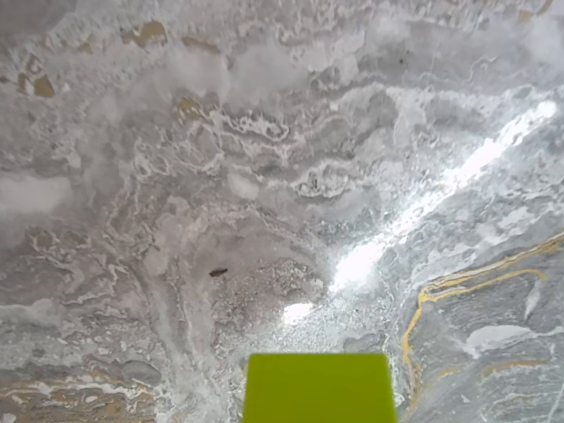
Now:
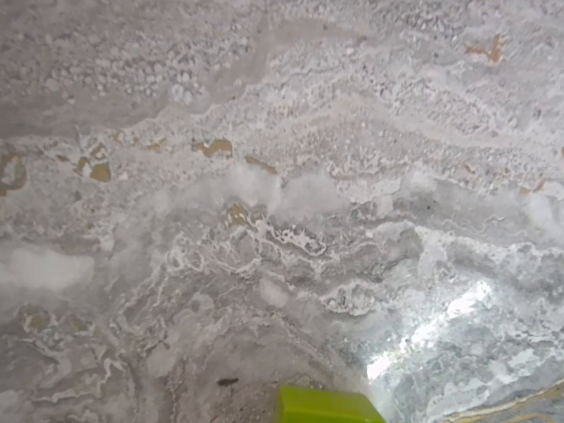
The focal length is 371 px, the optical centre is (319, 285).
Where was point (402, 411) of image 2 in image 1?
[387, 281]
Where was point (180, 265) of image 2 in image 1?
[147, 172]
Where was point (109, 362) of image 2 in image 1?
[113, 267]
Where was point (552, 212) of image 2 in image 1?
[562, 38]
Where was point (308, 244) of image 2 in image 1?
[269, 129]
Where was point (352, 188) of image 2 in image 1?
[307, 53]
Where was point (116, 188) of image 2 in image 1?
[63, 101]
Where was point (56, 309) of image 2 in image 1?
[53, 228]
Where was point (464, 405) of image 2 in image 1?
[449, 269]
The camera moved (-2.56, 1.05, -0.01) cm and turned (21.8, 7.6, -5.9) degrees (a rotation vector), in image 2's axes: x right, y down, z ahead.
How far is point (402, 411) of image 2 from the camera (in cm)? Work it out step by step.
Same point in image 1: (387, 281)
Lens distortion: small, but non-square pixels can throw off triangulation
Depth by eye ≈ 13.5 cm
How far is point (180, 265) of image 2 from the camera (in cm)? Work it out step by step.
Same point in image 1: (147, 172)
Lens distortion: small, but non-square pixels can throw off triangulation
Depth by eye ≈ 11.6 cm
